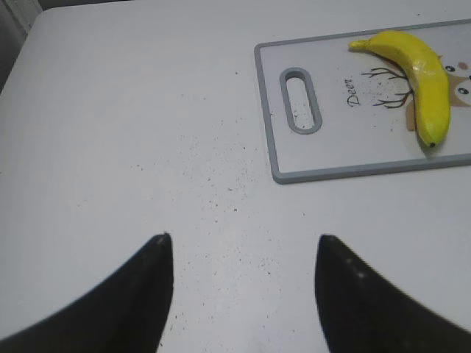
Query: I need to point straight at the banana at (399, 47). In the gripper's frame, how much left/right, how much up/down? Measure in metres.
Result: right by 0.193 m, up by 0.052 m
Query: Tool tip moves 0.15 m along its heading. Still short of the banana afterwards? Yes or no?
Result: yes
